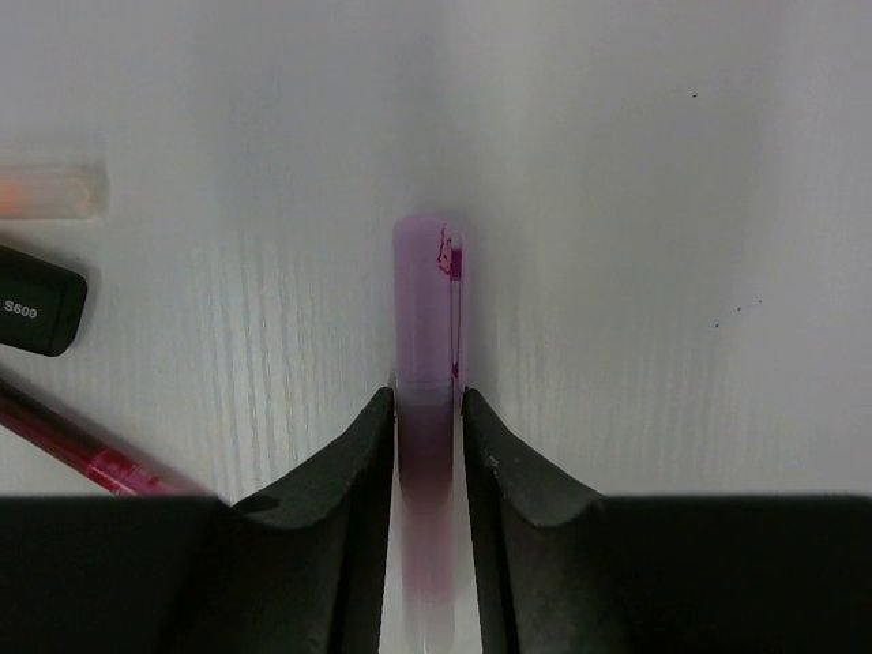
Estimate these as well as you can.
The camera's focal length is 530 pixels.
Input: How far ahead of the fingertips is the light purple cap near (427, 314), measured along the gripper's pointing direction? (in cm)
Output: 1.2 cm
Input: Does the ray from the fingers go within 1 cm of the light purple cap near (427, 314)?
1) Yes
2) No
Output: 2
